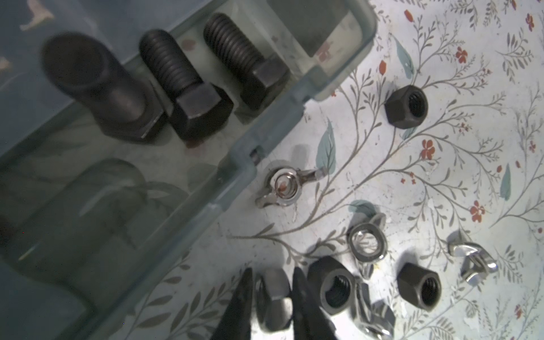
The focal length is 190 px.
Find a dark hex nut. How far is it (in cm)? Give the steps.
Location: (407, 105)
Edge pixels: (401, 88), (412, 127)
Size in pixels = sqrt((412 - 401)^2 + (127 - 88)^2) = 41 px
Actual size ≈ 2.5 cm
Depth = focal length * actual size / size in pixels = 190 * 2.5 / 41 = 11.6 cm
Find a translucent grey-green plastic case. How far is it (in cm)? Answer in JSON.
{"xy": [108, 204], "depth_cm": 8.1}
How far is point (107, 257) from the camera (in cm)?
8.1
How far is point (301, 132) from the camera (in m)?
0.112
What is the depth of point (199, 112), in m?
0.071
